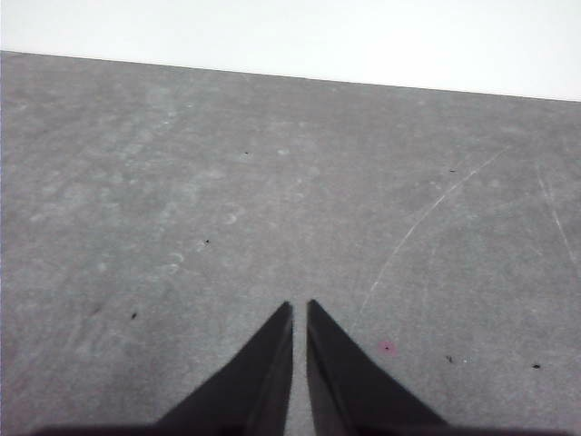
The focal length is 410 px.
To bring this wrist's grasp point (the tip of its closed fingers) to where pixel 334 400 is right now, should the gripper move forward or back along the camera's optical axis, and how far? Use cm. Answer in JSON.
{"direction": "back", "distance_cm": 4.5}

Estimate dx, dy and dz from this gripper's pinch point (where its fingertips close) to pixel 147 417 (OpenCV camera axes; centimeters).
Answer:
(-7.7, 7.1, 8.4)

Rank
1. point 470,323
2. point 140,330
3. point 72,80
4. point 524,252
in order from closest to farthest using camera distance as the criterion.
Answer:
point 140,330 < point 470,323 < point 524,252 < point 72,80

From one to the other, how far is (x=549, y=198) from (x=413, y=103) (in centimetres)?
27.4

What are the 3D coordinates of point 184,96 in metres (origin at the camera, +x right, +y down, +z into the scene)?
(-0.160, -0.171, 0.583)

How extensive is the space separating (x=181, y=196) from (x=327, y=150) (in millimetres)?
181

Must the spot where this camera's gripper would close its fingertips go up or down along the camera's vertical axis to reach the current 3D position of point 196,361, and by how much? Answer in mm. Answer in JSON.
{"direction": "down", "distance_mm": 53}

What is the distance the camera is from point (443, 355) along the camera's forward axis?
0.251 m

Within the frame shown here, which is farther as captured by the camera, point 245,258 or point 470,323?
point 245,258

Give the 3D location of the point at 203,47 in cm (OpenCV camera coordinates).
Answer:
(-15.4, -27.7, 67.2)

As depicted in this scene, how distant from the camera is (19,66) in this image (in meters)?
0.638

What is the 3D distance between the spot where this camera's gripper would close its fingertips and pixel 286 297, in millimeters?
160

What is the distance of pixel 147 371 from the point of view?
228mm

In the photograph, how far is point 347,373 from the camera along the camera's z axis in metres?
0.081

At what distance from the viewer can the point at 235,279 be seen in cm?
29.1

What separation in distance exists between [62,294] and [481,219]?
0.343 meters

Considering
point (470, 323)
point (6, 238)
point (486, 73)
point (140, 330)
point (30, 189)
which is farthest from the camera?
point (486, 73)

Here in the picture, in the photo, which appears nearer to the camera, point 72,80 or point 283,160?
point 283,160

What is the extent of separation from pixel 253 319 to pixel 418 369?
0.343 ft

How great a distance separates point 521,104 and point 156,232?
609mm

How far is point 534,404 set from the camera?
0.227 m

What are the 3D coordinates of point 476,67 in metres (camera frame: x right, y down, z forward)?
(0.282, -0.236, 0.650)

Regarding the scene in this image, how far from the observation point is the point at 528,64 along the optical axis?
25.22 inches

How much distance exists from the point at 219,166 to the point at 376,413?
14.85 inches

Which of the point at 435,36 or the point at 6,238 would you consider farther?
the point at 435,36

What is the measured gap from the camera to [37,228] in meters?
0.322

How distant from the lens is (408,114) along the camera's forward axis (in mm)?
586
